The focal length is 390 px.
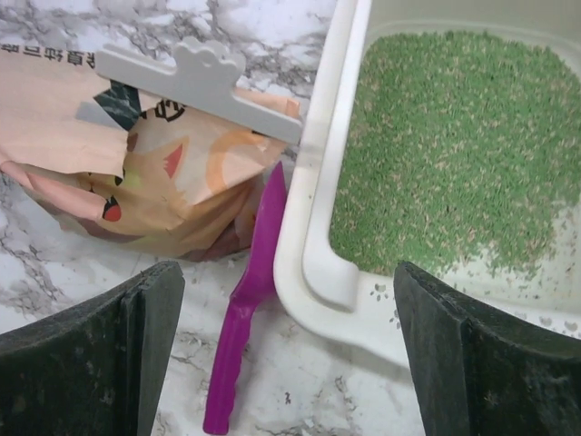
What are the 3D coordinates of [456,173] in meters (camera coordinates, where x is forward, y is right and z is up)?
(0.375, 0.160, 0.042)

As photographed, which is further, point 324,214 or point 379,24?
point 379,24

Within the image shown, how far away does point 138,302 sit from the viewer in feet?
0.364

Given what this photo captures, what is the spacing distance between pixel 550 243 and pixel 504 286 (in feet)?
0.195

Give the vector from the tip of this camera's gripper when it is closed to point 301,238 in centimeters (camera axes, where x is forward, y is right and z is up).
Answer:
(14.2, 1.0, 0.5)

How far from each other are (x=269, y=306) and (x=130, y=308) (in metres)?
0.269

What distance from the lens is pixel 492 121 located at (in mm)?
386

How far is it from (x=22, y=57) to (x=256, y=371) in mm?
298

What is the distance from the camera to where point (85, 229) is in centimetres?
32.0

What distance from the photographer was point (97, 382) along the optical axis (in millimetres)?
90

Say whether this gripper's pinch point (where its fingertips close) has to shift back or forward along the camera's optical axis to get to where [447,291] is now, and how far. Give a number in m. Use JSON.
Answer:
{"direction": "back", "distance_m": 0.041}

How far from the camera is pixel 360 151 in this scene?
39.6 centimetres

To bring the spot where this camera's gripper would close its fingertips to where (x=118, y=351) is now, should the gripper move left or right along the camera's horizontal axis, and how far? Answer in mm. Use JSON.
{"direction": "left", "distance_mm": 42}

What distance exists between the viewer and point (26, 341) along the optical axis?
0.076 m

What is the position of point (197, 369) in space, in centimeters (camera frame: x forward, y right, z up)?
(35.7, -8.4, -13.7)

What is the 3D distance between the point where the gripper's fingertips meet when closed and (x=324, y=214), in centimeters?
13.3

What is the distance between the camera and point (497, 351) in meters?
0.070

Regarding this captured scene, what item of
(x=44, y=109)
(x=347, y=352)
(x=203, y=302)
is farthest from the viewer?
(x=203, y=302)

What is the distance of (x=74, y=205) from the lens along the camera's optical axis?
0.233m

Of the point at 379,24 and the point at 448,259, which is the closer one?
the point at 448,259

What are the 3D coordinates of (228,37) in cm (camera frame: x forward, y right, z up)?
(47.8, -7.5, 21.8)

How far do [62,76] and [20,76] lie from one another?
0.081 feet

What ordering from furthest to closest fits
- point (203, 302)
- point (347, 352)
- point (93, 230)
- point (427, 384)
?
point (203, 302), point (347, 352), point (93, 230), point (427, 384)

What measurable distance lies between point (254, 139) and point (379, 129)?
160 mm

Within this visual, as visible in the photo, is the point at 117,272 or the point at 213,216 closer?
the point at 213,216

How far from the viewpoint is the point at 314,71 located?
44.5 centimetres

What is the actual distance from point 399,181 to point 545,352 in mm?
328
